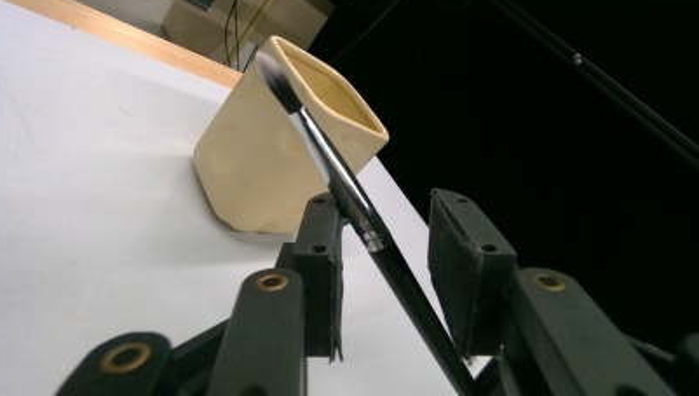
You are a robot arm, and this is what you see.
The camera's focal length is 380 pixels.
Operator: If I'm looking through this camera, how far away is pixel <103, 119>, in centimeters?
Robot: Pixel <103, 119> has a depth from the camera of 24.6 centimeters.
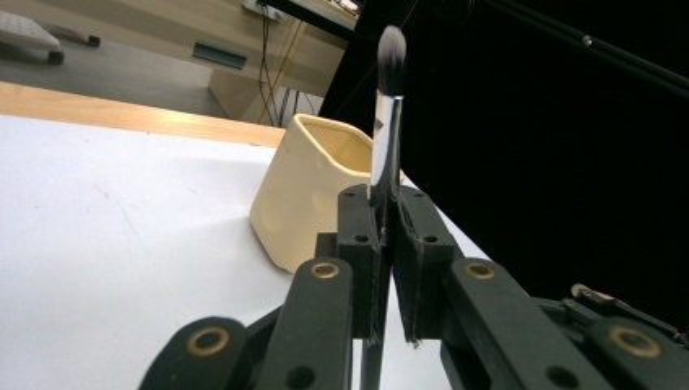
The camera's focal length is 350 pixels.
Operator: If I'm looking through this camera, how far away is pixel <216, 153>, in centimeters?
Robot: Pixel <216, 153> has a depth from the camera of 38.5 centimeters.
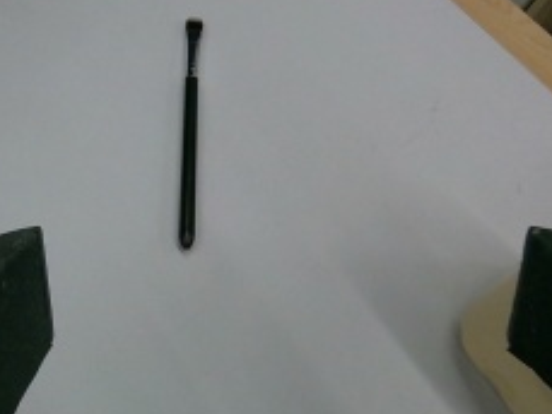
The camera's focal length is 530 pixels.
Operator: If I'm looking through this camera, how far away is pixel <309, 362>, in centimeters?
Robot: Pixel <309, 362> has a depth from the camera of 22.1 centimeters.
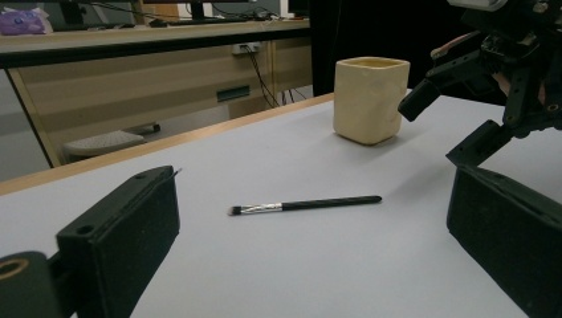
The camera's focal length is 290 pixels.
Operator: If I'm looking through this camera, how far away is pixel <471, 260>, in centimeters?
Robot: Pixel <471, 260> has a depth from the camera of 22.1 centimeters.
